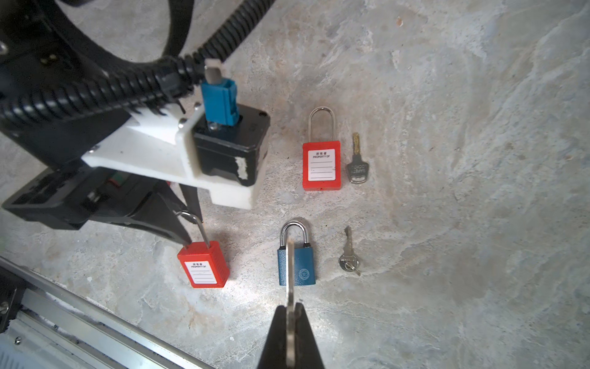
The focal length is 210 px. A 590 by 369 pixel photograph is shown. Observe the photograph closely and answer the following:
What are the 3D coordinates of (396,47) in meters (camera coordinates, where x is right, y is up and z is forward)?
(0.125, 0.158, 0.231)

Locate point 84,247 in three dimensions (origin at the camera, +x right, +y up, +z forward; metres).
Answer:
(-0.283, -0.063, 0.294)

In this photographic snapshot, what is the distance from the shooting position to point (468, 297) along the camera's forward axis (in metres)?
0.19

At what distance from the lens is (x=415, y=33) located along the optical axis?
0.748 ft

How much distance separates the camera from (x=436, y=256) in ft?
0.65

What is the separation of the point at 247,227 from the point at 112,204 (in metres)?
0.14

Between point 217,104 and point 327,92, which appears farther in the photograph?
point 327,92

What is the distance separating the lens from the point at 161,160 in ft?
0.35

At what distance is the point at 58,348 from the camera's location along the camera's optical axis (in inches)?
10.93

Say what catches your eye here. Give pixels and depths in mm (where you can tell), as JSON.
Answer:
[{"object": "blue padlock", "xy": [296, 267]}, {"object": "bench", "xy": [447, 224], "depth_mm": 200}, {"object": "rail", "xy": [80, 319], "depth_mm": 279}]

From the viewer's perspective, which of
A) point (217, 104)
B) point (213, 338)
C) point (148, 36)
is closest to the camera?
point (217, 104)

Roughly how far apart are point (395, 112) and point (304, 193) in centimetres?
12.7

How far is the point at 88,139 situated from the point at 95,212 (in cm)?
3.7

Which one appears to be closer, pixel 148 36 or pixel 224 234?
pixel 224 234

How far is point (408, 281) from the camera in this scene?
0.20 metres

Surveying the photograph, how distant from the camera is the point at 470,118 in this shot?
0.21 meters

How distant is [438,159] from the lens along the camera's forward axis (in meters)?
0.21

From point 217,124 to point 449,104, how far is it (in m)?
0.24
